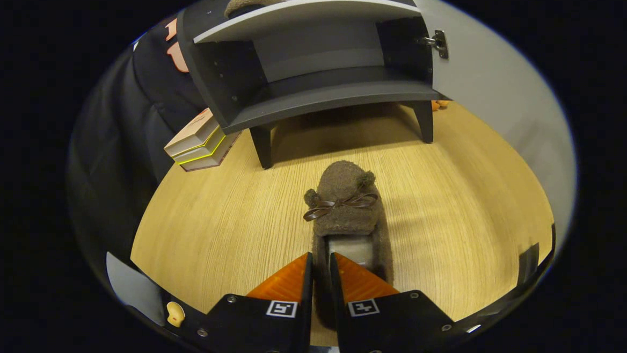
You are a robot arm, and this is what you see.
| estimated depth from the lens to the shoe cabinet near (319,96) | 23.9 centimeters |
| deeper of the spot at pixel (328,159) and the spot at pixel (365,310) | the spot at pixel (328,159) |
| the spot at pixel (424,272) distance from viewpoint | 13.9 centimeters |
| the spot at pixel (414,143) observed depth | 30.4 centimeters |
